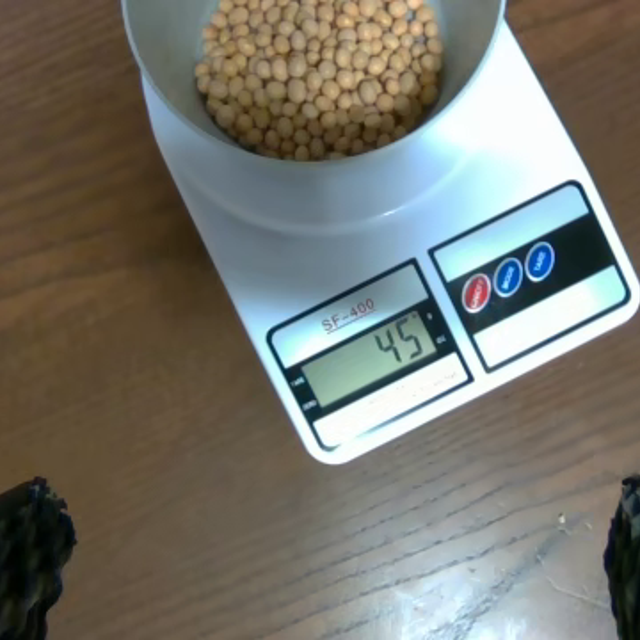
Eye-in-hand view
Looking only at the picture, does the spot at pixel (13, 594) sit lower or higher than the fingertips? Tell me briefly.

The spot at pixel (13, 594) is lower in the picture.

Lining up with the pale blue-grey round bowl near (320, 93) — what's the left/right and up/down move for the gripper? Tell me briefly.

0.8 cm left and 5.5 cm up should do it.

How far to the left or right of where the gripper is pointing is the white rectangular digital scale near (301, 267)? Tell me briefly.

It comes to 1.6 cm left.

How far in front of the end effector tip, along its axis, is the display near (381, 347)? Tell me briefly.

13.3 cm along the approach axis.

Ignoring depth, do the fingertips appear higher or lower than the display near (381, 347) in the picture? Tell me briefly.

The fingertips are lower in the picture.

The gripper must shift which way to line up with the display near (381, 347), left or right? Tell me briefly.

Looks like right.

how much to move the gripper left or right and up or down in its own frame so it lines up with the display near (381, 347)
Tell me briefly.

Move the gripper 1.6 cm right and 3.9 cm down.

